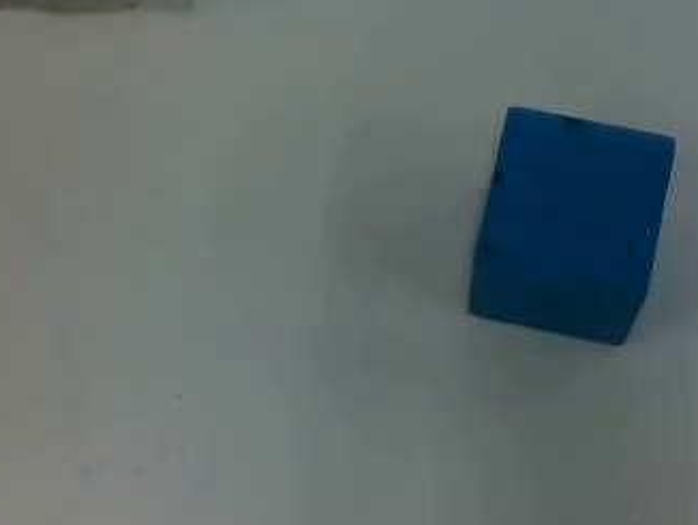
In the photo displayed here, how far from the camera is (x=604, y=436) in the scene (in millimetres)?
394

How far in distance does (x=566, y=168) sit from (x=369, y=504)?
116mm

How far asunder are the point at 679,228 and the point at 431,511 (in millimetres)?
123

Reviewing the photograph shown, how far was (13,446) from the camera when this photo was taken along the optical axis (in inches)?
15.85

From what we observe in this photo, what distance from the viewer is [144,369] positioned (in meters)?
0.41

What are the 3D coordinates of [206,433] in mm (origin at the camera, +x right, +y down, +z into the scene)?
(-44, 53, 401)

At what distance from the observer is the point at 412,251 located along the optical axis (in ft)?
1.38

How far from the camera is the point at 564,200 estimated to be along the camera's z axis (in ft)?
1.21

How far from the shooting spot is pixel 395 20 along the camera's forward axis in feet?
1.49

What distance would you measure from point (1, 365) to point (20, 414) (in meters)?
0.02

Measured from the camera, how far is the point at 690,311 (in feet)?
1.34

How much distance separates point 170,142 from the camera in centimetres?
44.0

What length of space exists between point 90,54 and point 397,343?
14.7 cm

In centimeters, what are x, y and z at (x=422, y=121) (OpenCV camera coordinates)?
(2.5, -4.7, 43.8)
